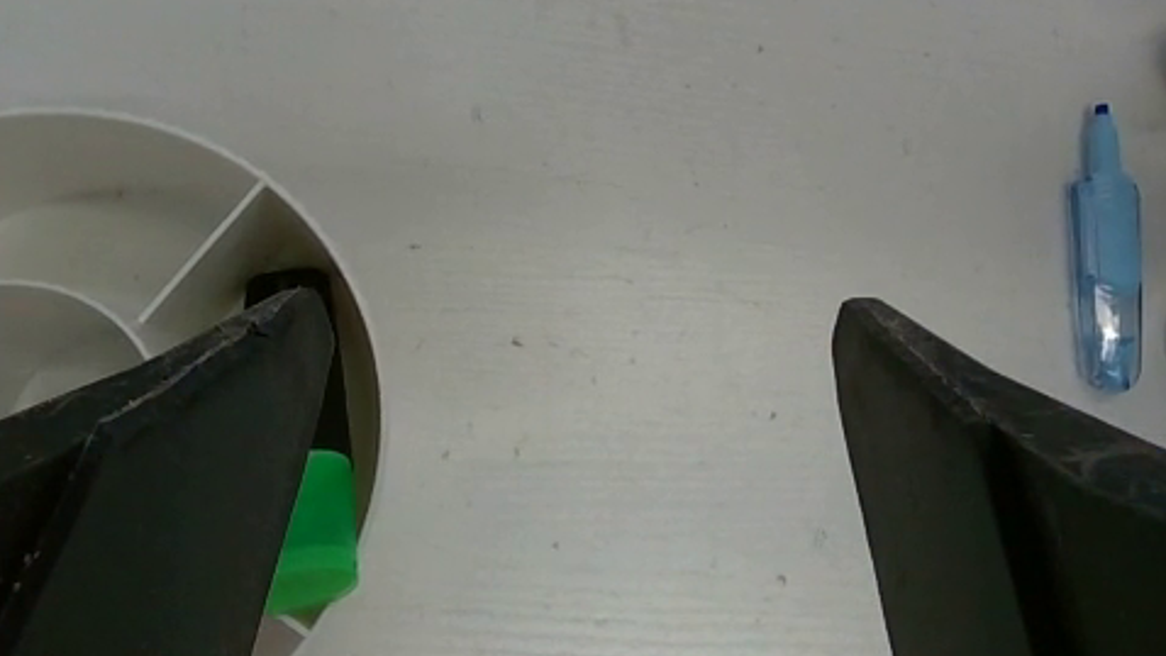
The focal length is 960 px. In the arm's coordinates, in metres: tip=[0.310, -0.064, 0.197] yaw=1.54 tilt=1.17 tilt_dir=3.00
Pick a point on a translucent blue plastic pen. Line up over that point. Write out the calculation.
Translucent blue plastic pen: pixel (1103, 198)
Spot straight below the gripper: (461, 402)
Error right in the picture ≈ 0.245 m
Error up in the picture ≈ 0.084 m
Picture right, in the arm's axes = (cos(yaw), sin(yaw)) = (cos(1.54), sin(1.54)) = (0.031, 1.000)
Picture up, in the arm's axes = (-sin(yaw), cos(yaw)) = (-1.000, 0.031)
Move = error right × picture right + error up × picture up = 0.245 × (0.031, 1.000) + 0.084 × (-1.000, 0.031) = (-0.076, 0.248) m
Target = tip + move = (0.310, -0.064) + (-0.076, 0.248) = (0.234, 0.184) m
Distance to move = √((-0.076)² + 0.248²) = 0.259 m
Lined up already (within 0.02 m)? 0.259 ≥ 0.02, so no
